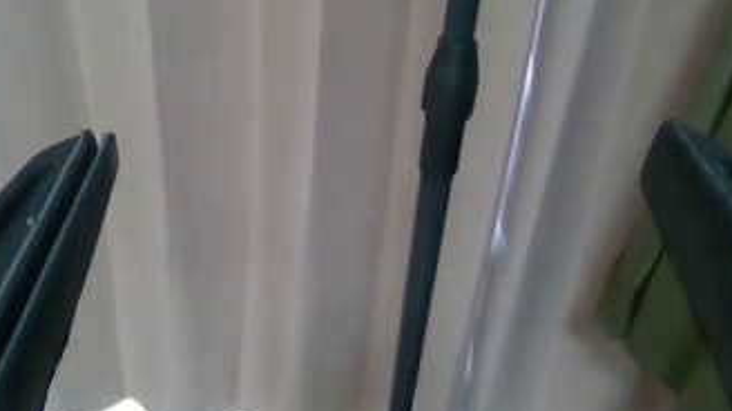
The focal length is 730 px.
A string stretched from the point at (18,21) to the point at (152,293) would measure 393 mm.
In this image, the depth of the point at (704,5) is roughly 674 mm.
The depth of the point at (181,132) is 794 mm.
